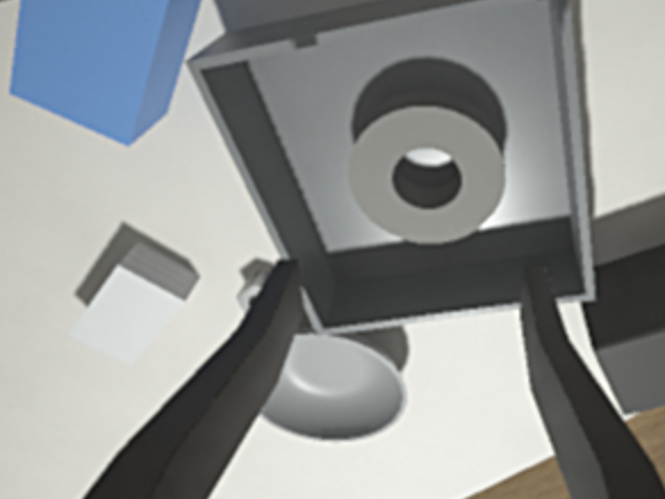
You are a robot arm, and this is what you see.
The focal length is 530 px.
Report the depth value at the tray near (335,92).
23.7 centimeters.
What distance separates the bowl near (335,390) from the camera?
36.9 centimeters.
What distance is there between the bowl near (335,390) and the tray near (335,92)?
20.8 centimeters.
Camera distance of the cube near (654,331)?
21.8 centimeters.
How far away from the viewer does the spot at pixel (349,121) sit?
24.5 centimeters.
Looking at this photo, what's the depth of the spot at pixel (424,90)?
22.6 centimeters.
